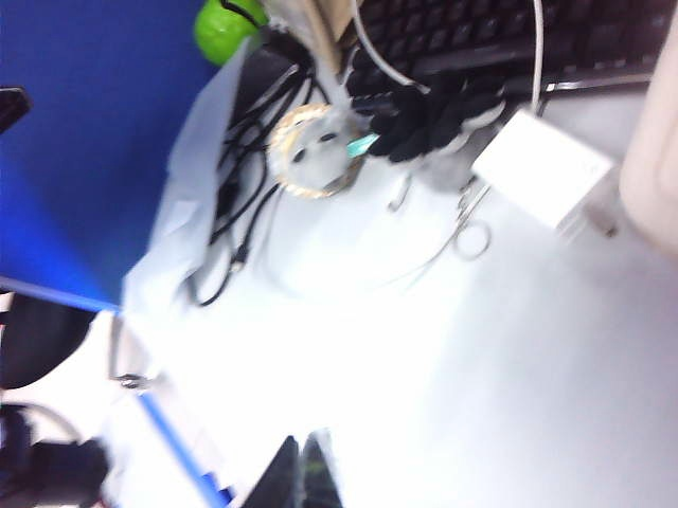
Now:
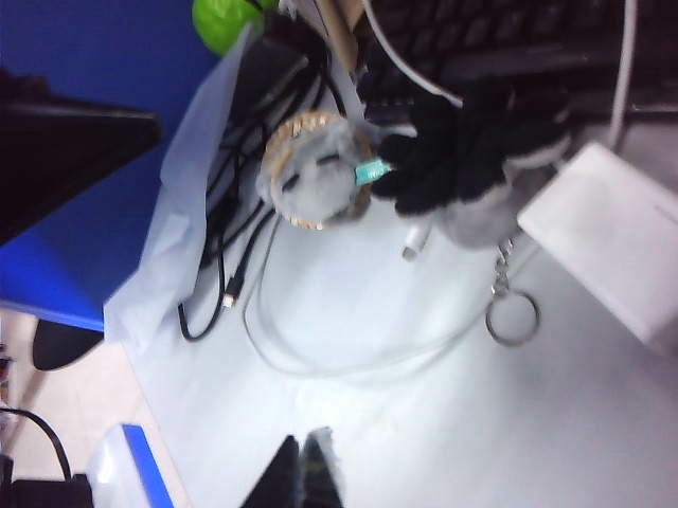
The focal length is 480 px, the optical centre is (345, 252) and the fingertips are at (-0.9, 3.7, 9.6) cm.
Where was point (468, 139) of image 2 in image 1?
[436, 113]
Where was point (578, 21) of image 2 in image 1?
[507, 30]
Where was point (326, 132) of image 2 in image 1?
[325, 117]
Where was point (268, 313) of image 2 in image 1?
[274, 269]
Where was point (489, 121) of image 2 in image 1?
[451, 98]
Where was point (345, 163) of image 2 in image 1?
[341, 140]
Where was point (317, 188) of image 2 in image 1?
[320, 160]
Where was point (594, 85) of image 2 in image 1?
[520, 72]
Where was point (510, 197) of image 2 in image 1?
[467, 151]
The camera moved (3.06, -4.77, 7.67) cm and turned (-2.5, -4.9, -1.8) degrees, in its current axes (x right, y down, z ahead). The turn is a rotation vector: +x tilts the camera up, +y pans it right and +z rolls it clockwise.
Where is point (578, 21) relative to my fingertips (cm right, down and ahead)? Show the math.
Same point in image 1: (507, 30)
Lens distortion: small
With the camera's turn undone = (507, 30) rotated by (2.5, 4.9, 1.8) degrees = (566, 2)
Disparity in y = 2 - 21 = -19 px
Pixels from centre = 2 - 252 = -250 px
Depth = (focal length * move down - pixels from centre * move ahead) / disparity = (480 * (-4.77) - (-250) * 7.67) / (-19) = (-2289.6 - (-1917.5)) / (-19) = -372.1 / (-19) = 19.6 cm
Right of the camera = (x - centre x) * depth / focal length = (578 - 345) * 19.6 / 480 = 9.5 cm
Down from the camera = (y - centre y) * depth / focal length = (21 - 252) * 19.6 / 480 = -9.4 cm
Offset = (right, down, depth) - fingertips = (9.5, -9.4, 19.6) - (-0.9, 3.7, 9.6) = (10.4, -13.1, 10.0) cm
Between the fingers? no
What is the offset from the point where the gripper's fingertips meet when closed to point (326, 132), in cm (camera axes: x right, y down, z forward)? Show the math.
Same point in image 1: (325, 117)
Lens distortion: small
With the camera's turn undone = (325, 117) rotated by (2.5, 4.9, 1.8) degrees = (371, 94)
Disparity in x = 371 - 326 = 45 px
Pixels from centre = 371 - 345 = 26 px
Depth = (focal length * move right - pixels from centre * move ahead) / disparity = (480 * 3.06 - 26 * 7.67) / 45 = (1468.8 - 199.42) / 45 = 1269.38 / 45 = 28.2 cm
Right of the camera = (x - centre x) * depth / focal length = (326 - 345) * 28.2 / 480 = -1.1 cm
Down from the camera = (y - centre y) * depth / focal length = (132 - 252) * 28.2 / 480 = -7.0 cm
Offset = (right, down, depth) - fingertips = (-1.1, -7.0, 28.2) - (-0.9, 3.7, 9.6) = (-0.2, -10.7, 18.6) cm
Between the fingers? no
